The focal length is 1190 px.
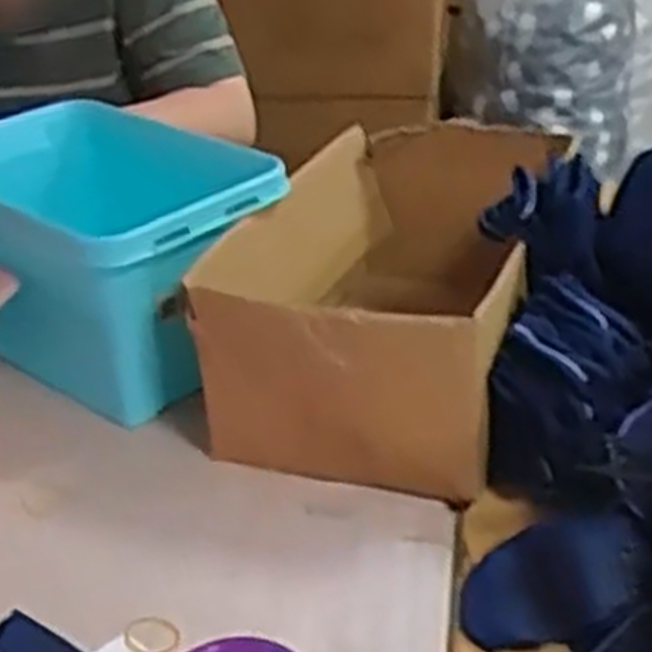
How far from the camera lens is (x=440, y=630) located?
2.208 ft

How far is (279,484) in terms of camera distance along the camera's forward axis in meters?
0.815

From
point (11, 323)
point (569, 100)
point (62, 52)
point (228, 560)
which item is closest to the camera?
point (228, 560)

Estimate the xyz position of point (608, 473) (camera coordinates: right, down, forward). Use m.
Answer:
(0.169, 0.089, 0.711)

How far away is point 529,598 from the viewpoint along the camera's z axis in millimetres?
670

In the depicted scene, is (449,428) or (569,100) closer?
(449,428)

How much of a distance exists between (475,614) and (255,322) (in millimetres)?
233

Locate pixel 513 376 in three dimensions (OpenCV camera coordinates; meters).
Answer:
(0.123, 0.034, 0.790)

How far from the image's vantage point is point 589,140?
9.180 ft

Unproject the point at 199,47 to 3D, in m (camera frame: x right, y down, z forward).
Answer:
(-0.150, -0.324, 1.462)

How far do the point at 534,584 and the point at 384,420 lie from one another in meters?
0.155

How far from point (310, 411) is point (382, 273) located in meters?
0.291

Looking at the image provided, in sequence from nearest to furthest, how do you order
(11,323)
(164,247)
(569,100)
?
(164,247) → (11,323) → (569,100)

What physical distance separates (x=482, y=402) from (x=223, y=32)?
0.849 m

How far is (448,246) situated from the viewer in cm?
103.6

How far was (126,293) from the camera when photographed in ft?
2.790

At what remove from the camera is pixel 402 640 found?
2.186 feet

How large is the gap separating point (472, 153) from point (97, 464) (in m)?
0.416

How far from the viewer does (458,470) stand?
30.95 inches

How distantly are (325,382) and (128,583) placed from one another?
7.05 inches

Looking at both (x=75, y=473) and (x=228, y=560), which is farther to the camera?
(x=75, y=473)

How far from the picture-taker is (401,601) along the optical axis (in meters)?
0.688

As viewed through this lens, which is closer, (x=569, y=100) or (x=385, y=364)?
(x=385, y=364)
